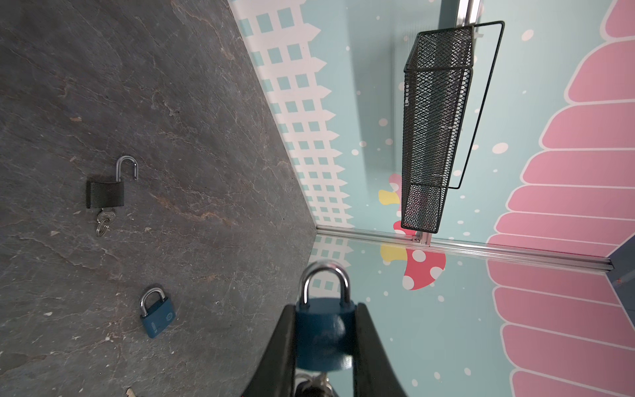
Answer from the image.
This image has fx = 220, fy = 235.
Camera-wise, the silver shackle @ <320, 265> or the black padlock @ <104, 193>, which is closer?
the silver shackle
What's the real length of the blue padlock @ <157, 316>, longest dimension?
58 mm
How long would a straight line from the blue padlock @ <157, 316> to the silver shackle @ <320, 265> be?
349 mm
